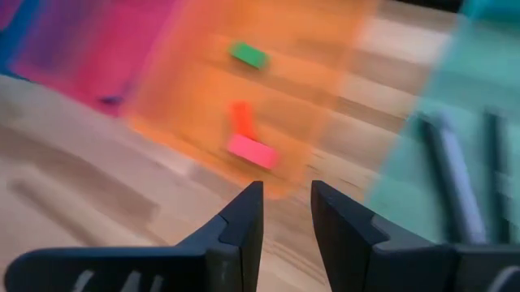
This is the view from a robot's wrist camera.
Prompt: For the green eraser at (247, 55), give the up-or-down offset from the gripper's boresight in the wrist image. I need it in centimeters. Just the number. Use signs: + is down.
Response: -4.7

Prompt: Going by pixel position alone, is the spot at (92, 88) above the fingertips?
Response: Yep

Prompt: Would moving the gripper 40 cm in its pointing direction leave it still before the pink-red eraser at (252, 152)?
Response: Nope

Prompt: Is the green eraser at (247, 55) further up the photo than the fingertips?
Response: Yep

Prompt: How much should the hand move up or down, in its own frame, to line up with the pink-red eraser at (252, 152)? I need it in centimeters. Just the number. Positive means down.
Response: 4.9

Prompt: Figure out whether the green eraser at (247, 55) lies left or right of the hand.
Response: left

